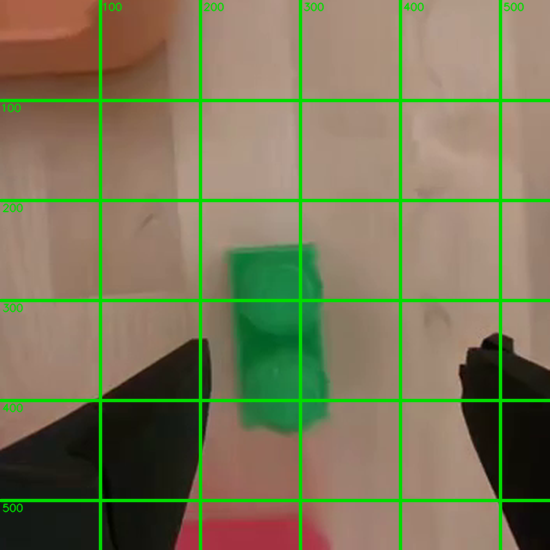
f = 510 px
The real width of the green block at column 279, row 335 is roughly 1.1 inches.
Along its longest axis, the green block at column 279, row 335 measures 2.3 inches.
